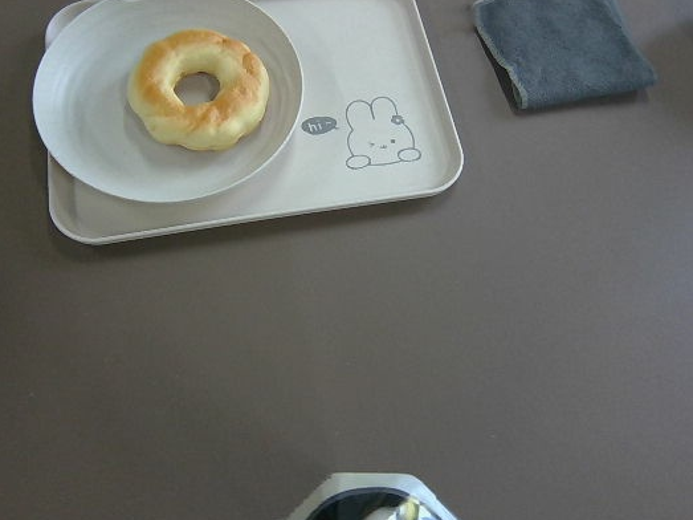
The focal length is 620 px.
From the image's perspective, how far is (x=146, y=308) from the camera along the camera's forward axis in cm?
41.9

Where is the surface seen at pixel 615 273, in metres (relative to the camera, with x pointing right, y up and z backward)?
(0.199, -0.010, -0.460)

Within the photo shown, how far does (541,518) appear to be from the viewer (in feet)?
1.282

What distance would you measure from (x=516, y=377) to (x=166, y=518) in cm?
24.3

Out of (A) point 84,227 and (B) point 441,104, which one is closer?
(A) point 84,227

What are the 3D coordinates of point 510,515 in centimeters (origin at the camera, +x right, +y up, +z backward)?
(10.3, -16.0, -39.0)

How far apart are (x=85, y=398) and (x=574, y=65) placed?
0.457 metres

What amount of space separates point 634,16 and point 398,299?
0.356 meters

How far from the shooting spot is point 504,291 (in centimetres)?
44.7

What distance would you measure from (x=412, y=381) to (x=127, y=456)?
0.188 meters

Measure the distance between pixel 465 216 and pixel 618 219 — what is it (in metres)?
0.119

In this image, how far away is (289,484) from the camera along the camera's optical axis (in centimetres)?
38.5

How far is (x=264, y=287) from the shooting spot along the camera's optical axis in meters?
0.432

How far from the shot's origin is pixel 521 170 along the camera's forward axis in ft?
1.599

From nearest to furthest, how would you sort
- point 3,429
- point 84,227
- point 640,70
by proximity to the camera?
point 3,429, point 84,227, point 640,70

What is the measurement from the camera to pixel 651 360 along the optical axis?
1.434 feet

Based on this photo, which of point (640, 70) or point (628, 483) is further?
point (640, 70)

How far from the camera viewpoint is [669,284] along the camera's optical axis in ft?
1.512

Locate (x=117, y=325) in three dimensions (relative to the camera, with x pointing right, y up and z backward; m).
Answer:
(-0.154, -0.044, -0.413)

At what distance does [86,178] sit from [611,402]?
39.3 centimetres

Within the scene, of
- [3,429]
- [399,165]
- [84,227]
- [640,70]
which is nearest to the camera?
[3,429]

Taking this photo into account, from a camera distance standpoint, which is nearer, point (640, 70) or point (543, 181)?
point (543, 181)

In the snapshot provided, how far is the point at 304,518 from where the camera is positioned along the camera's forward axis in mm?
195
